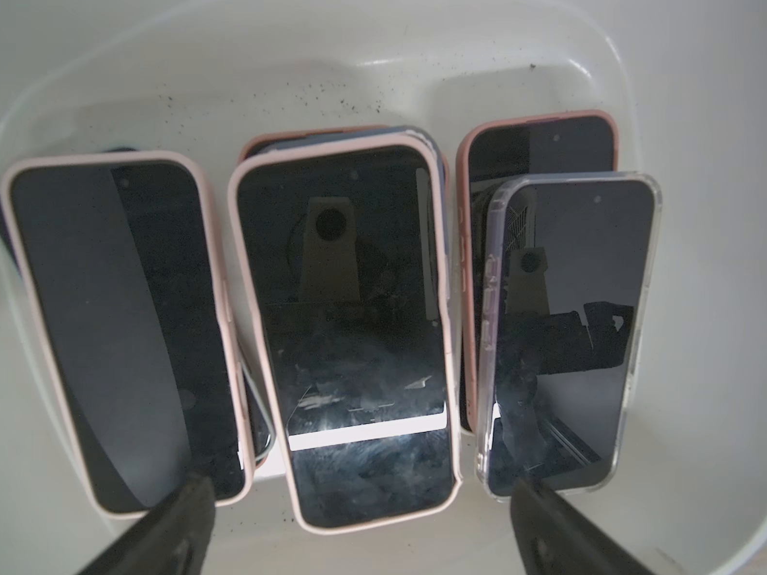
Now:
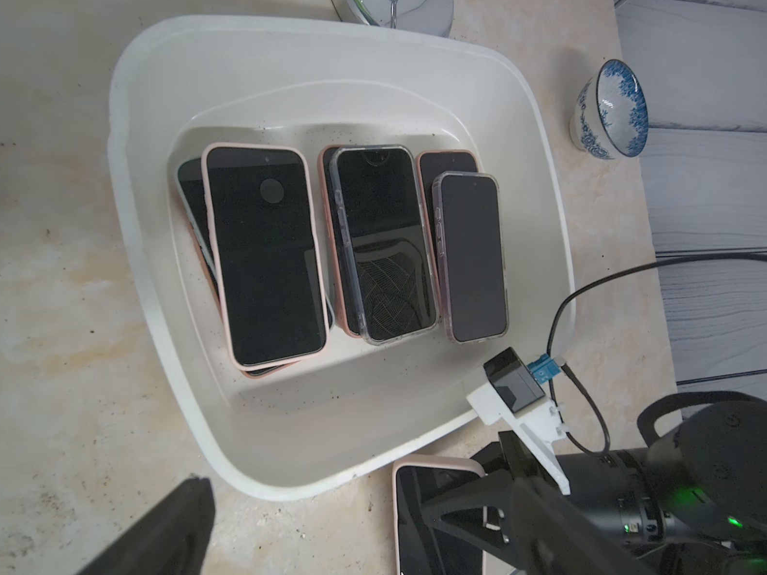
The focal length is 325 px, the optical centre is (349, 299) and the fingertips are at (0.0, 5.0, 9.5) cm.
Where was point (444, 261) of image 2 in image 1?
[491, 359]
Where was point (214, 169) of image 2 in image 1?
[30, 212]
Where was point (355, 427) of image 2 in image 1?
out of view
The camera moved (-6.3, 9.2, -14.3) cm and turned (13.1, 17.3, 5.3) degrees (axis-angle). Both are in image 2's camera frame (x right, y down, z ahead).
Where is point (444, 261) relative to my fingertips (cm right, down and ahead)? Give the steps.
Same point in image 1: (491, 359)
Lens distortion: small
Corrected for the turn = (491, 359) rotated by (-13.1, -17.3, -5.3) degrees = (398, 423)
Parallax in y = 423 - 261 = 162 px
Pixels from centre = 423 - 299 = 124 px
Depth = (focal length · move down - pixels from centre · move ahead) / parallax = (325 · 9.2 - 124 · (-14.3)) / 162 = (2990 - (-1773.2)) / 162 = 4763.2 / 162 = 29.4 cm
Right of the camera ≈ 8.5 cm
Down from the camera ≈ -3.2 cm
Offset = (right, down, depth) - fingertips = (8.5, -3.2, 29.4) - (0.0, 5.0, 9.5) = (8.5, -8.2, 19.9) cm
Between the fingers? no
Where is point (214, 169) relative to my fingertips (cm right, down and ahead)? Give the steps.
Same point in image 1: (30, 212)
Lens distortion: small
Corrected for the turn = (30, 212) rotated by (-13.1, -17.3, -5.3) degrees = (-243, 314)
Parallax in x = -243 - 214 = -457 px
Pixels from centre = -243 - 349 = -592 px
Depth = (focal length · move right - pixels from centre · move ahead) / parallax = (325 · (-6.3) - (-592) · (-14.3)) / (-457) = (-2047.5 - 8465.6) / (-457) = -10513.1 / (-457) = 23.0 cm
Right of the camera ≈ -9.6 cm
Down from the camera ≈ -8.6 cm
Offset = (right, down, depth) - fingertips = (-9.6, -8.6, 23.0) - (0.0, 5.0, 9.5) = (-9.6, -13.6, 13.5) cm
Between the fingers? no
